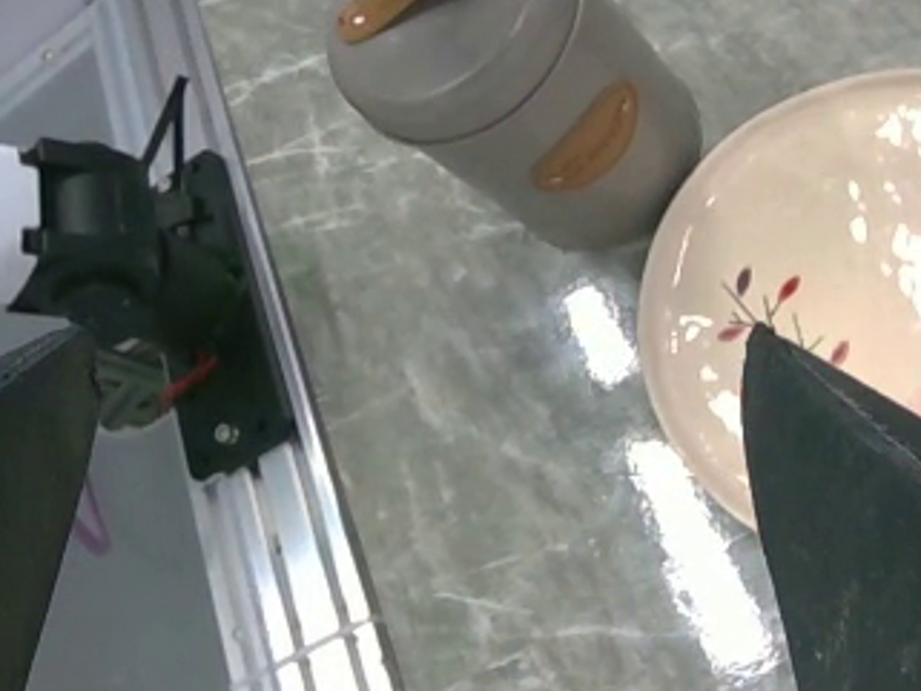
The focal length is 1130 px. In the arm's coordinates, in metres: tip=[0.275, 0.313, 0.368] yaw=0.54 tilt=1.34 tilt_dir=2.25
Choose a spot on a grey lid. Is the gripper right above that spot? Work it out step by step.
Grey lid: at (460, 64)
Going straight down, the gripper lands at: (914, 597)
Error right in the picture: about -0.105 m
Error up in the picture: about 0.179 m
Picture right, in the arm's axes = (cos(yaw), sin(yaw)) = (cos(0.54), sin(0.54)) = (0.858, 0.514)
Picture up, in the arm's axes = (-sin(yaw), cos(yaw)) = (-0.514, 0.858)
Move = error right * picture right + error up * picture up = -0.105 * (0.858, 0.514) + 0.179 * (-0.514, 0.858) = (-0.182, 0.100) m
Goal = tip + move = (0.275, 0.313) + (-0.182, 0.100) = (0.093, 0.413) m
Length of the move = sqrt((-0.182)^2 + 0.100^2) = 0.208 m
Lined up (within 0.02 m)? 0.208 >= 0.02, so no
